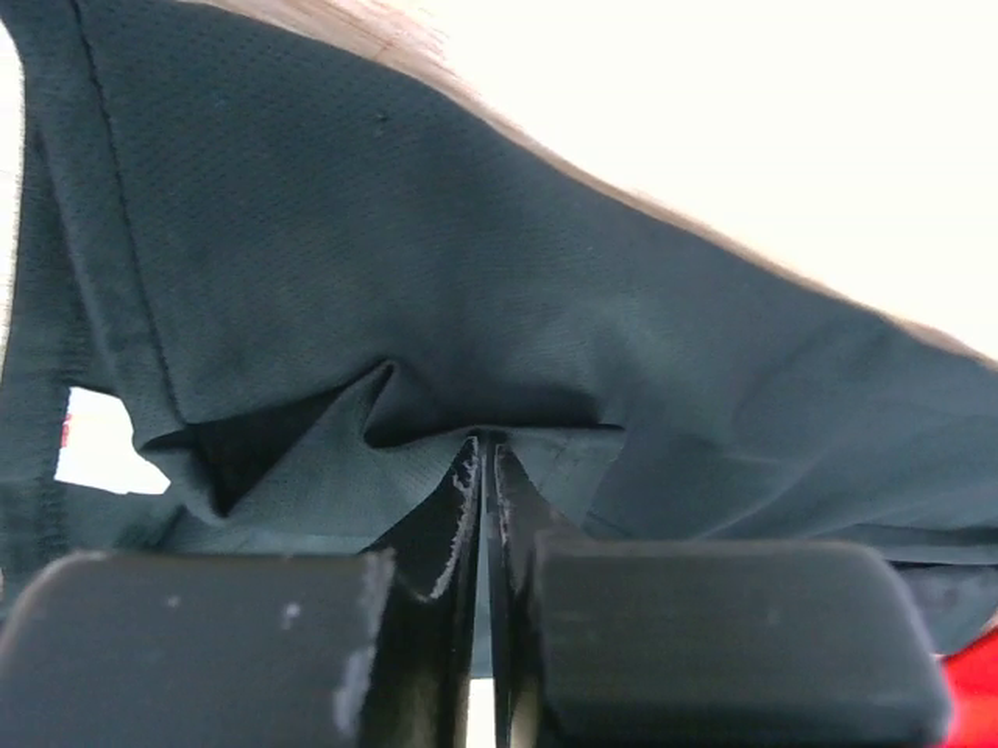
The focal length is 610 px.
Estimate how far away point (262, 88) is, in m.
0.09
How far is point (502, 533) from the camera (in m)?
0.09
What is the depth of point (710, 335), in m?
0.16
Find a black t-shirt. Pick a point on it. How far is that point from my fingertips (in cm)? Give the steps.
Where the fingertips would meet: at (486, 452), depth ≈ 14.9 cm
Black t-shirt: at (317, 276), depth ≈ 12.0 cm
Ahead = object depth - fingertip depth = 12.0 - 14.9 = -2.9 cm
Right of the fingertips ≈ -3.3 cm
Down from the fingertips ≈ -3.8 cm
Straight-line distance = sqrt(ahead^2 + right^2 + down^2) = sqrt((-2.9)^2 + (-3.3)^2 + (-3.8)^2) = 5.8 cm
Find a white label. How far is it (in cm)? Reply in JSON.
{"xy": [99, 458], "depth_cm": 14.0}
